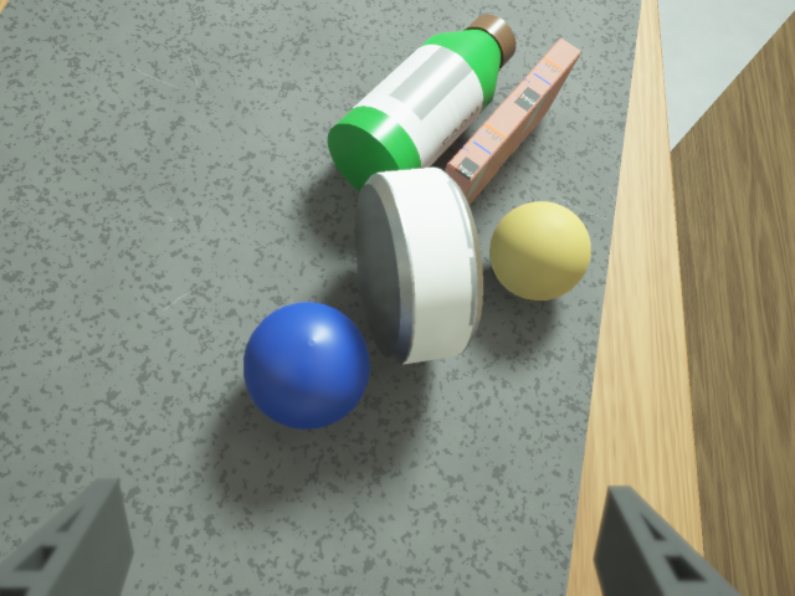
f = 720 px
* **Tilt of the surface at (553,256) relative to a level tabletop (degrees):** 35
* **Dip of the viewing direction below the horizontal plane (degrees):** 63
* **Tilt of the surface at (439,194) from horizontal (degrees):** 16
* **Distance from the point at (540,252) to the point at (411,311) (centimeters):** 8.5
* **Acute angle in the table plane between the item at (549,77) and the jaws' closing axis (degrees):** 54
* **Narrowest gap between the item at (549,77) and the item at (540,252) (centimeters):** 2.0
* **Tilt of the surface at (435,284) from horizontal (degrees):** 38
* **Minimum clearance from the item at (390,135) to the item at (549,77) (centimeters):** 1.1
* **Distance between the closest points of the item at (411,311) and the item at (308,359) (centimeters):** 0.8
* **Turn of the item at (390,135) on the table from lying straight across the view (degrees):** 53
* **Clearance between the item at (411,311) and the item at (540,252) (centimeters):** 2.9
